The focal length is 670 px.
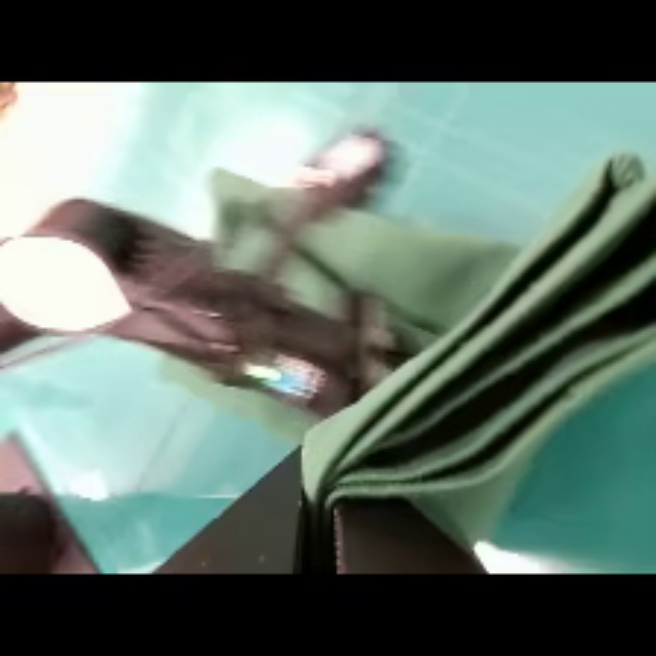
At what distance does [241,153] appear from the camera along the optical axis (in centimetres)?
61.6

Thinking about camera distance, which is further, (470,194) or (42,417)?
(42,417)

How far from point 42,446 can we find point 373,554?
74.2cm

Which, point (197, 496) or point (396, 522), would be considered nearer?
point (396, 522)

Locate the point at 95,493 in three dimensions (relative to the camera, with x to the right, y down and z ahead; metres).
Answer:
(-0.202, 0.138, 0.716)

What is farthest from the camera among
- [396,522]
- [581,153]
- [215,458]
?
[215,458]

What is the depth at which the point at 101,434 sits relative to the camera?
71.9 cm

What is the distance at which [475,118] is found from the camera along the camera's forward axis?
0.477 metres

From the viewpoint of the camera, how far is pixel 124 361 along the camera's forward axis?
2.307 ft

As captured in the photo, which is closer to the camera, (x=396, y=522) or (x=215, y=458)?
(x=396, y=522)

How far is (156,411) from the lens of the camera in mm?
667

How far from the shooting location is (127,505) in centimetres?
68.2

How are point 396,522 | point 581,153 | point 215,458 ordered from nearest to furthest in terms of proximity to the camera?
1. point 396,522
2. point 581,153
3. point 215,458

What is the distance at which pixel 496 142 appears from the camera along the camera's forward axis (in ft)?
1.526

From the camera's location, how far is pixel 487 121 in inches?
18.56

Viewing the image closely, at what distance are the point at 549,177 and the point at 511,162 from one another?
30 millimetres

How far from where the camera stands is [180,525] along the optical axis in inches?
24.90

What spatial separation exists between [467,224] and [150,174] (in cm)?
35.6

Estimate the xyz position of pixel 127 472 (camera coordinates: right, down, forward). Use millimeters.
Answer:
(-161, 111, 687)

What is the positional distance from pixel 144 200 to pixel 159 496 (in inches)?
11.78

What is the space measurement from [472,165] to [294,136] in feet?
0.571

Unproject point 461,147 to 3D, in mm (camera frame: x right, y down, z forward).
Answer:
(126, -155, 482)

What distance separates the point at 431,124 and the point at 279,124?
15.1cm
